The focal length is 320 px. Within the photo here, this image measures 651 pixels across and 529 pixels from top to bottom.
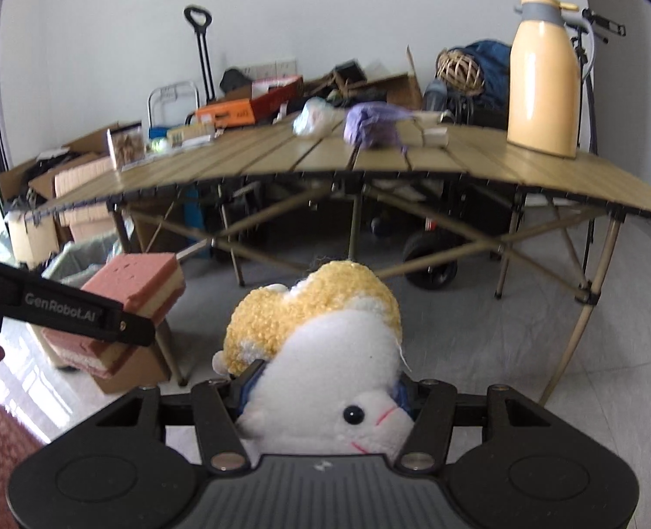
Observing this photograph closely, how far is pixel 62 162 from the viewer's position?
1.21 meters

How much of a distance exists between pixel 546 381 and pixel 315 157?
0.71m

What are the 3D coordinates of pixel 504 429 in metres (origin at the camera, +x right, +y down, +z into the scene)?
(0.042, 0.037, 0.059)

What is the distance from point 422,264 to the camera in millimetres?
436

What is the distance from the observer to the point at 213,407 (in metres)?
0.08

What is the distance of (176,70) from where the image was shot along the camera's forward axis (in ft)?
4.01

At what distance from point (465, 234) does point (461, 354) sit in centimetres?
45.1

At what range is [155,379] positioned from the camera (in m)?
0.68

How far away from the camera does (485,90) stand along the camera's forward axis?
3.165 feet

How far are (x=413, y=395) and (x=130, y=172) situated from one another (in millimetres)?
588

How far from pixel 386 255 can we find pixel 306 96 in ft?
2.03

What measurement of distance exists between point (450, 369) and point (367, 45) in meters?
1.24

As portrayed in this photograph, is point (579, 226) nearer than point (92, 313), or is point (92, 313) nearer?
point (92, 313)

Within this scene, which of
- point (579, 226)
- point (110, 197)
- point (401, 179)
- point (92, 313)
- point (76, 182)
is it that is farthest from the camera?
point (579, 226)

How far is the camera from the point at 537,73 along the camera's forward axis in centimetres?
38.7

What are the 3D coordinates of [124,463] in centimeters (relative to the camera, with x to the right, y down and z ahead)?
(-3.9, 3.8, 4.5)

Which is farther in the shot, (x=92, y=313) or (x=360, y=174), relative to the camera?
(x=360, y=174)

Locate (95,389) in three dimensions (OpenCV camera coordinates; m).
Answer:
(-0.626, 0.323, 0.662)

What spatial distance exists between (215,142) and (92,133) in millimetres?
1414

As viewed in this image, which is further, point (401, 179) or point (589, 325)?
point (589, 325)

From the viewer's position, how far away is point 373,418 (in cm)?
8.1

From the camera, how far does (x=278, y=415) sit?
0.272 ft

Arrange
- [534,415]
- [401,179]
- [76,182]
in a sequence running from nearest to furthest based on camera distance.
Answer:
1. [534,415]
2. [401,179]
3. [76,182]
